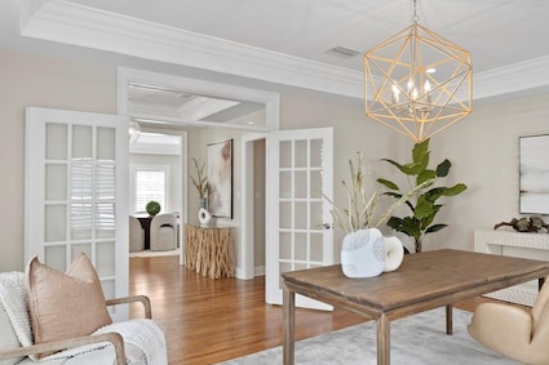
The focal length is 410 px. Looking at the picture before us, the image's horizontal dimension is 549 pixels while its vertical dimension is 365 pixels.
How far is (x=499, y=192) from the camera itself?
15.6ft

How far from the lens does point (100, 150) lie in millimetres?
3687

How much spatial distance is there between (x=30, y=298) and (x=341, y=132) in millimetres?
3798

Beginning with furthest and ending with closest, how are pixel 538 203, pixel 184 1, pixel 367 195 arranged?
pixel 367 195 > pixel 538 203 > pixel 184 1

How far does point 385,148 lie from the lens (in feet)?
18.0

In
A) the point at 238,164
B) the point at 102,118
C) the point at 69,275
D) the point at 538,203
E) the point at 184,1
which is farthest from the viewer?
the point at 238,164

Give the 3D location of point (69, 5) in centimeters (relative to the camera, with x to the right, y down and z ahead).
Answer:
(-145, -126, 316)

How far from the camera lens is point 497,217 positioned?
4772 millimetres

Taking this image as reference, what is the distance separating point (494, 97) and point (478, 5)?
1995 millimetres

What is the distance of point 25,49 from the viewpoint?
136 inches

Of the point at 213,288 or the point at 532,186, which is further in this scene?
the point at 213,288

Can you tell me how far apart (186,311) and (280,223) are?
1.36 m

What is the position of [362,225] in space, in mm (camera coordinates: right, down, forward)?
(534, 258, 2428)

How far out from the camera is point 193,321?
13.3 feet

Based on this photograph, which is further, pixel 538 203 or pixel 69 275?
pixel 538 203

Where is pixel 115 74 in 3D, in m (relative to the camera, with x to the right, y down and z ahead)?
(-1.37, -0.95, 3.82)

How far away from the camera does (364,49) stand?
3.89 m

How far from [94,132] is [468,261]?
3.15 metres

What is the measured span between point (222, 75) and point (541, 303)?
10.5 feet

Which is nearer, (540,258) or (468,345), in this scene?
(468,345)

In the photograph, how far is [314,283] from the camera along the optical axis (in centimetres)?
229

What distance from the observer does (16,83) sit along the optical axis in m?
3.50

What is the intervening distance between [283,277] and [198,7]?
6.80 feet
